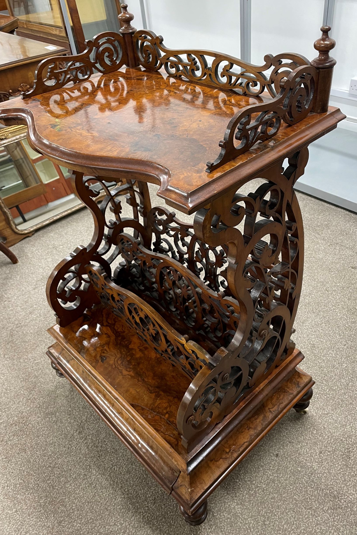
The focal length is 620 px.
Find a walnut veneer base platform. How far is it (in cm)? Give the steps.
Location: (158, 399)
Opposite edges: (49, 348), (253, 446)
Size in pixels = √((253 − 49)² + (446 − 348)²) = 226 px
Physical size ≈ 52.3 cm
Distance = focal length × physical size ÷ size in pixels = 620 × 52.3 ÷ 226 = 143.5 cm
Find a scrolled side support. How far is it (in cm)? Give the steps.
Location: (252, 291)
Opposite edges: (190, 449), (282, 160)
Size in pixels = √((282 − 190)² + (449 − 160)²) = 303 px
Physical size ≈ 59.9 cm
Distance = focal length × physical size ÷ size in pixels = 620 × 59.9 ÷ 303 = 122.6 cm
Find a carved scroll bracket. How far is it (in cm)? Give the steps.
Location: (269, 116)
Opposite edges: (205, 169), (317, 76)
Size in pixels = √((317 − 205)² + (169 − 76)²) = 146 px
Physical size ≈ 24.0 cm
Distance = focal length × physical size ÷ size in pixels = 620 × 24.0 ÷ 146 = 101.9 cm
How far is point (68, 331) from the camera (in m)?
1.617
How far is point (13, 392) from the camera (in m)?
1.737
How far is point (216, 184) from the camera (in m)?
0.969
